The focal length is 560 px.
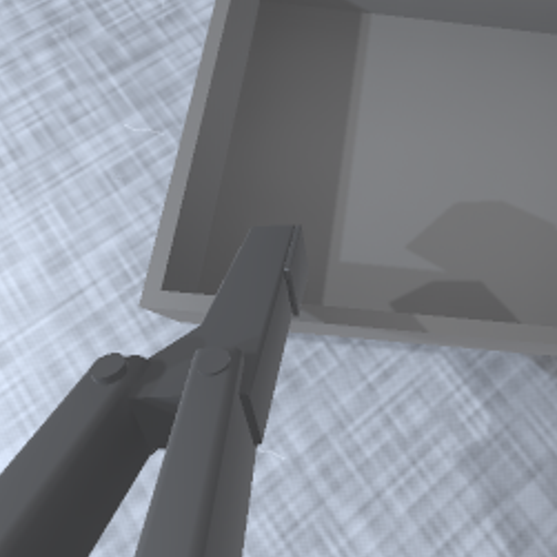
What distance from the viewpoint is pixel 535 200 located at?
0.452 ft

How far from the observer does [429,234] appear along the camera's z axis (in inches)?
5.55

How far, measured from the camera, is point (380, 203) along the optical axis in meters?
0.145

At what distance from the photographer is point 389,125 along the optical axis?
0.487ft

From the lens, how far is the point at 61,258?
15.8cm

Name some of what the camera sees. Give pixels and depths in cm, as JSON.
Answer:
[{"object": "tray", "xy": [447, 145], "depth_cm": 14.5}]

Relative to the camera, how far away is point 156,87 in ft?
0.540

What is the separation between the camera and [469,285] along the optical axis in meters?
0.137
